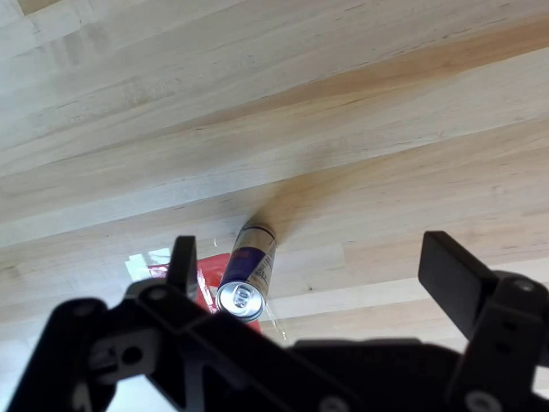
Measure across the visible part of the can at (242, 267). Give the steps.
Actual span ≈ 4.9 cm
Opposite edges: (228, 262), (269, 278)
Span in pixels = √((269 − 228)² + (278 − 262)²) = 44 px
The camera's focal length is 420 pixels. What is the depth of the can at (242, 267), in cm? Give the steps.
Depth = focal length × actual span ÷ span in pixels = 420 × 4.9 ÷ 44 = 46.8 cm
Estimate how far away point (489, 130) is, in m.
0.442
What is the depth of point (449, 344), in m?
0.556
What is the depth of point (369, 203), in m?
0.500
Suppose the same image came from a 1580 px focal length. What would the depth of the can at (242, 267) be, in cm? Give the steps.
Depth = focal length × actual span ÷ span in pixels = 1580 × 4.9 ÷ 44 = 176.0 cm
